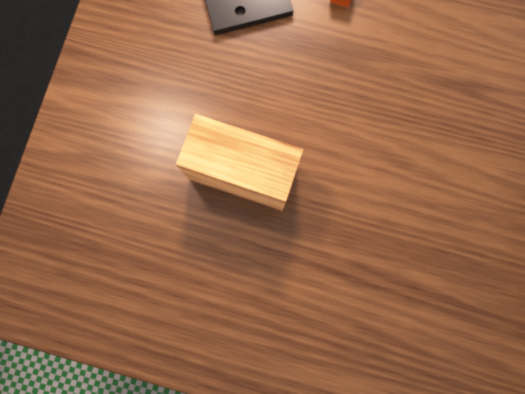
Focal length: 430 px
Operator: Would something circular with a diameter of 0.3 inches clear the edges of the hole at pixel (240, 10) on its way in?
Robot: Yep.
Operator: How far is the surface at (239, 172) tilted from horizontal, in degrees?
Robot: 0°.
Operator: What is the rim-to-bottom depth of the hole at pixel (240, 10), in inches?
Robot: 0.3 inches.
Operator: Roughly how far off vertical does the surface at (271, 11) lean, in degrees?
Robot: 89°.
